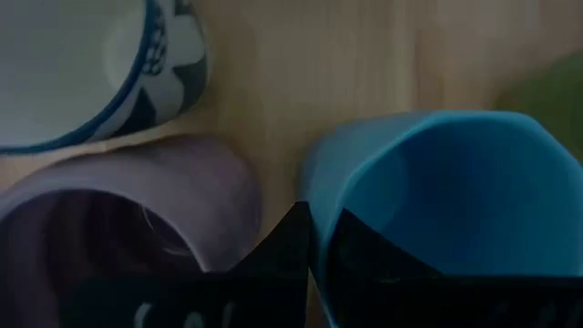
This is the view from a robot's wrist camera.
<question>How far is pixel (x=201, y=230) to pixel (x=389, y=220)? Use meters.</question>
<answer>0.117 meters.</answer>
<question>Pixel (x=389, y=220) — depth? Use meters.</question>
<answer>0.173 meters.</answer>
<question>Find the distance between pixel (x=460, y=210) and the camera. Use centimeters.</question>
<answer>13.3 centimeters.</answer>
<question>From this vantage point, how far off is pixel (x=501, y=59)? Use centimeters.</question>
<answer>22.5 centimeters.</answer>
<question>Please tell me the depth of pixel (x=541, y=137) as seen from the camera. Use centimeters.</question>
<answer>8.5 centimeters.</answer>
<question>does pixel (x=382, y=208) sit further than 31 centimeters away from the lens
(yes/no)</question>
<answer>No.</answer>
